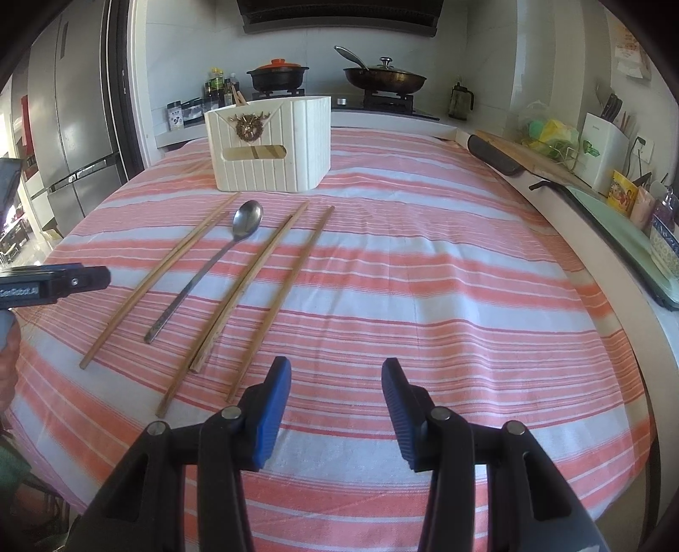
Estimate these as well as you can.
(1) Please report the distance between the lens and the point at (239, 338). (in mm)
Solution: I'd estimate 166mm.
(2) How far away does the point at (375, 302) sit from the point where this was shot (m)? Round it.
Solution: The depth is 0.19m.
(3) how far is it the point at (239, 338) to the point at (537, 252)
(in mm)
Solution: Approximately 337mm.
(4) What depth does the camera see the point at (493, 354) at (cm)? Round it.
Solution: Somewhere near 16cm.
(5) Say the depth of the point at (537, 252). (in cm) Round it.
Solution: Estimated at 25cm.
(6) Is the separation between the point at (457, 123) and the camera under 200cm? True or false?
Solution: true
